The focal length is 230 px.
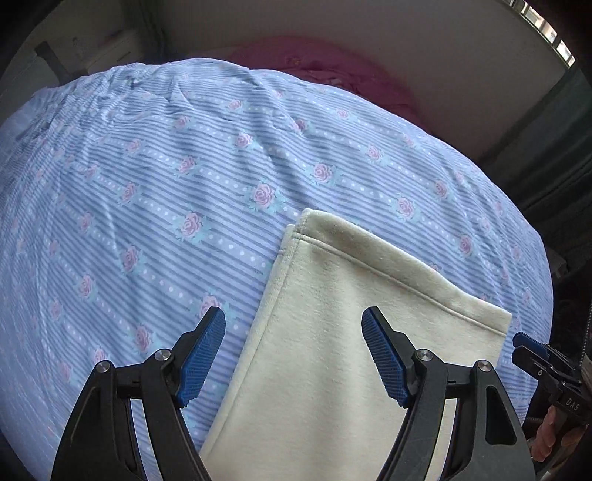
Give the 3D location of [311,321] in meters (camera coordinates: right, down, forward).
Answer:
(0.014, 0.052, 0.162)

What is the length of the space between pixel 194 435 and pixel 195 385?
12.2 cm

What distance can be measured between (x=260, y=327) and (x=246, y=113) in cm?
22.2

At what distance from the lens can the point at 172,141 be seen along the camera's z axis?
0.204m

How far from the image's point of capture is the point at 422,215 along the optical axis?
199mm

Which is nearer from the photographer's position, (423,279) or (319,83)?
(423,279)

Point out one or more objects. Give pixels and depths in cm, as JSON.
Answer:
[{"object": "pink crumpled blanket", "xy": [333, 70], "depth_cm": 66.2}, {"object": "cream-coloured soft fleece pants", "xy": [344, 355], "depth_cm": 15.6}]

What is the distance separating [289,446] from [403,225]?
21.8 centimetres

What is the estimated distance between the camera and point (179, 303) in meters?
0.159

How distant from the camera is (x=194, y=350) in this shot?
7.8cm

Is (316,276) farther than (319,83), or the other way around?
(319,83)

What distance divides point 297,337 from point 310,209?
0.099m

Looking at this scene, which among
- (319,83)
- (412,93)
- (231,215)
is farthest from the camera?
(412,93)

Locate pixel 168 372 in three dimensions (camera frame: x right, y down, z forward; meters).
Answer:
(-0.046, 0.044, 0.066)

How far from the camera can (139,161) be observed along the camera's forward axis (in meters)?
0.193

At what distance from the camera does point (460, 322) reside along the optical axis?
0.555 ft

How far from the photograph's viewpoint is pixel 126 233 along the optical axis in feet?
0.557

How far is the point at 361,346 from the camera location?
159mm
